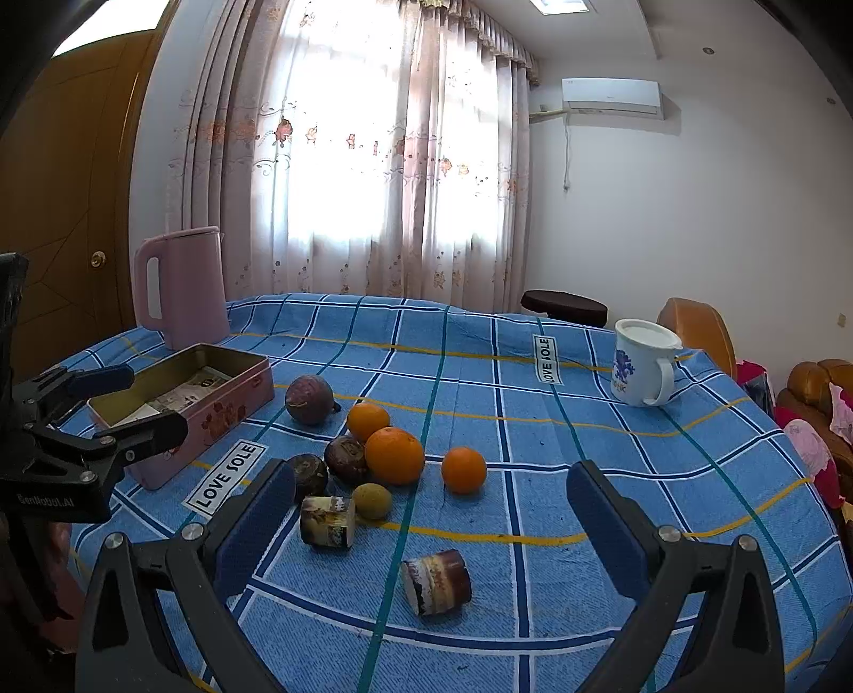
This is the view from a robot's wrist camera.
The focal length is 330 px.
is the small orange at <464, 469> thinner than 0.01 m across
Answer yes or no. no
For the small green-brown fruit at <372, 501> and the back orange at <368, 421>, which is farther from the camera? the back orange
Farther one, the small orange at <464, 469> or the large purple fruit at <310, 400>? the large purple fruit
